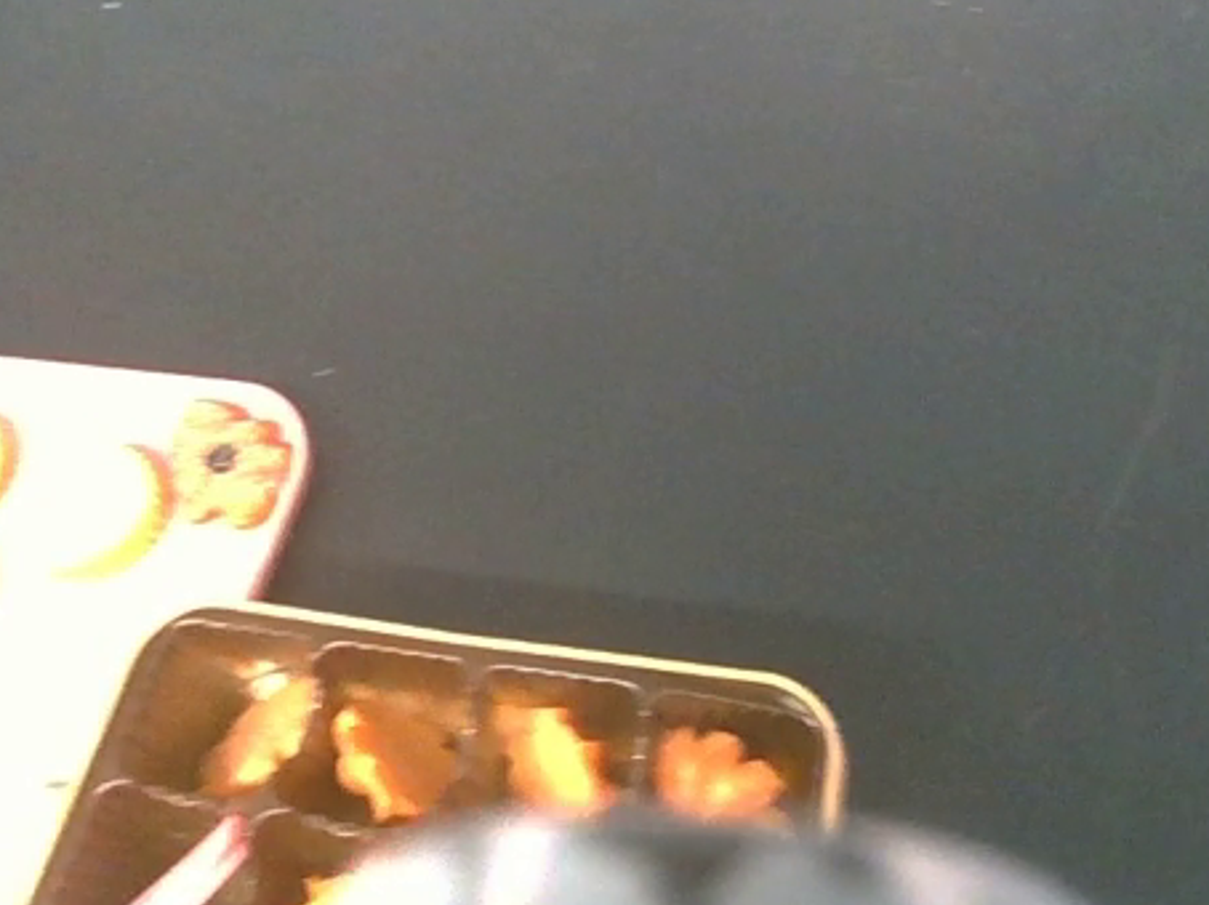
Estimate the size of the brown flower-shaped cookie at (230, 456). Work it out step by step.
Actual size ≈ 3.7 cm
Endpoints: (207, 521), (247, 413)
Apparent size = sqrt((247 - 207)^2 + (521 - 413)^2) = 115 px
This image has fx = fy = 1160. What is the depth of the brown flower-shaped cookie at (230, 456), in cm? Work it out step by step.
Distance from the camera = focal length * actual size / apparent size = 1160 * 3.7 / 115 = 37.3 cm
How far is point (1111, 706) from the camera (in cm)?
30.7
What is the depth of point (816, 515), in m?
0.348
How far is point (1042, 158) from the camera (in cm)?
41.5
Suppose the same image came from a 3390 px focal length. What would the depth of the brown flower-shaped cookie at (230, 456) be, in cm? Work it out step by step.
Distance from the camera = focal length * actual size / apparent size = 3390 * 3.7 / 115 = 109.1 cm
